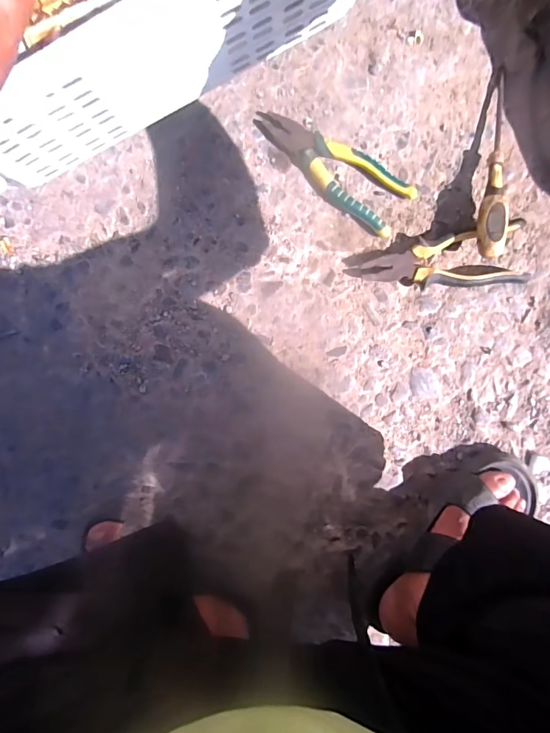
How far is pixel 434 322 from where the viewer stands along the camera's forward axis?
0.527m

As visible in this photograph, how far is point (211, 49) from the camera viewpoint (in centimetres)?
35.5

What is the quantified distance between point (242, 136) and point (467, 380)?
0.416m

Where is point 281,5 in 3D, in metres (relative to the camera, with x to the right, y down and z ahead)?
(0.005, -0.297, 0.343)

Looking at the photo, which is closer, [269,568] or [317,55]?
[317,55]

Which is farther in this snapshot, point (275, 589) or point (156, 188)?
point (275, 589)

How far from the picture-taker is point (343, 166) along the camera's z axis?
0.505 m

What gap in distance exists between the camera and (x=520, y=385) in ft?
1.767

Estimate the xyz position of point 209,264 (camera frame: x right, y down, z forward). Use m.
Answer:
(-0.085, -0.131, 0.534)

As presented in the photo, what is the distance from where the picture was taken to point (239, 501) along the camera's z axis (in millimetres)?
582

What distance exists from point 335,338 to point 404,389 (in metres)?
0.114

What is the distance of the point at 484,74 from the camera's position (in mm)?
486

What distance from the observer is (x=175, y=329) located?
21.70 inches

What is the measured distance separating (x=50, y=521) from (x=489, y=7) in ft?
2.817

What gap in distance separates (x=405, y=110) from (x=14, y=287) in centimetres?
54.5

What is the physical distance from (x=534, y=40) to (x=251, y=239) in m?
0.387

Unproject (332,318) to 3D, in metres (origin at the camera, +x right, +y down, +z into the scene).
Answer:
(0.074, -0.062, 0.532)

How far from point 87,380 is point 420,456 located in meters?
0.465

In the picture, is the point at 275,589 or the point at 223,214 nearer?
the point at 223,214

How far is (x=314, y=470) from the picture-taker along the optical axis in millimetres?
561

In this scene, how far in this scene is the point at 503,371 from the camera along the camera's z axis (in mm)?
536
